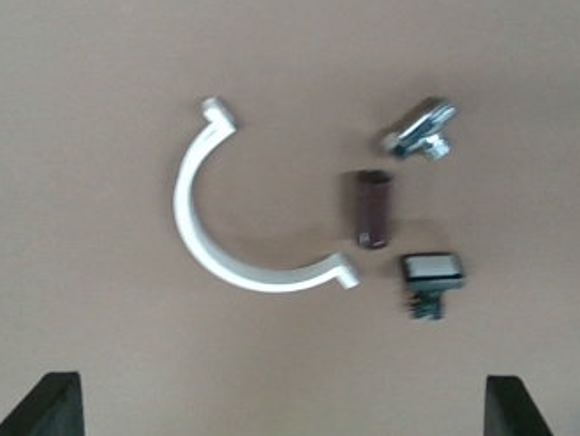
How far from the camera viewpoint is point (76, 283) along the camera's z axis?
0.609 meters

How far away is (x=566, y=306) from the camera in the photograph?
0.639m

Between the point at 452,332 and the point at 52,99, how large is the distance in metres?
0.408

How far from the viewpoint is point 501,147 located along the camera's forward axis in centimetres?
56.3

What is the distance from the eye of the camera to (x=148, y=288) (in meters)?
0.613

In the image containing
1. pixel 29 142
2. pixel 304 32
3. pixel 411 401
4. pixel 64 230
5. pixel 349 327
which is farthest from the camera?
pixel 411 401

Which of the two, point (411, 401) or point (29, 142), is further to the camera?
point (411, 401)

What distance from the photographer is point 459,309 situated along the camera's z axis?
0.636 meters

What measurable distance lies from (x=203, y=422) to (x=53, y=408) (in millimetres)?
565

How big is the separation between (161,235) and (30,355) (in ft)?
0.569

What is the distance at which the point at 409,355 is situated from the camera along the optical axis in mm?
657

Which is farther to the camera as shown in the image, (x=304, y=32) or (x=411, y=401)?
(x=411, y=401)

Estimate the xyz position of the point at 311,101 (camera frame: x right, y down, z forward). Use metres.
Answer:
(0.017, -0.093, 0.540)

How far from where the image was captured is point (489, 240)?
0.603 meters

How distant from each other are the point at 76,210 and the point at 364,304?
0.263 m

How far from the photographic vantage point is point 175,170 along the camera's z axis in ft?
1.849

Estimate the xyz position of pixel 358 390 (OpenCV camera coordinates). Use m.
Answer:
(0.067, 0.165, 0.673)

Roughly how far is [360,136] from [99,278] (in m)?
0.256

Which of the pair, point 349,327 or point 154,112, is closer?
point 154,112

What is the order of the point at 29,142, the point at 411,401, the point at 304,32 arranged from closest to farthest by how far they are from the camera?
the point at 304,32, the point at 29,142, the point at 411,401

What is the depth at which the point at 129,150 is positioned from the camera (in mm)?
554

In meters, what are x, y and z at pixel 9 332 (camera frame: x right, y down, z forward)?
(-0.248, 0.100, 0.630)

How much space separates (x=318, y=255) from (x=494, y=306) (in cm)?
17.6
